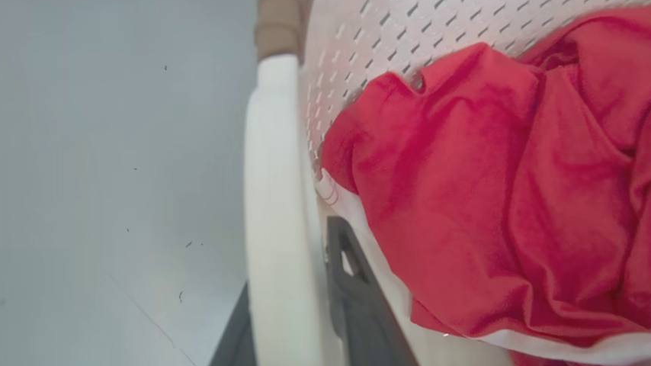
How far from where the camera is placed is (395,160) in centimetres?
18.9

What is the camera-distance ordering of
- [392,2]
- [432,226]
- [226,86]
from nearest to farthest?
[392,2], [432,226], [226,86]

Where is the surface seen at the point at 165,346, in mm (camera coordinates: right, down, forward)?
(-88, 90, 198)

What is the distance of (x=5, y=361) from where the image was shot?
18.5 cm

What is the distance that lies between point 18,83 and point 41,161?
0.05 m

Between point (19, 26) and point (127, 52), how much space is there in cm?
6.2

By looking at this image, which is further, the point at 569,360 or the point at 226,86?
the point at 226,86

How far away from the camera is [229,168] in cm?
21.6

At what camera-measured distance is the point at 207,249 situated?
0.21m

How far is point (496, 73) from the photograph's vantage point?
0.19 meters

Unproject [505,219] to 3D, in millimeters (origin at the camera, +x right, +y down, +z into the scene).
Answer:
(89, 19, 186)

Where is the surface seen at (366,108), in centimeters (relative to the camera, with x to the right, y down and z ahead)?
(2.0, -3.6, 18.5)

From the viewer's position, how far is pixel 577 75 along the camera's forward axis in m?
0.18

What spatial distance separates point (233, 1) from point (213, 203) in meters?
0.12

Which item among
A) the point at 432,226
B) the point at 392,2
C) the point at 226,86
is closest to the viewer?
the point at 392,2

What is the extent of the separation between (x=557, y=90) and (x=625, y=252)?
0.08m

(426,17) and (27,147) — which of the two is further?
(27,147)

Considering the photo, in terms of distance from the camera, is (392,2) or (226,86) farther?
(226,86)

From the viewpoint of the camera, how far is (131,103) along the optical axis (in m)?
0.21

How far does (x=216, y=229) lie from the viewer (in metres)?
0.21

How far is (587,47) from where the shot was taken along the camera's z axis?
0.18 m

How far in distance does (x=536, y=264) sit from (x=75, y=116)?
0.836ft

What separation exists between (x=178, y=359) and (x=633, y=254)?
0.760 ft
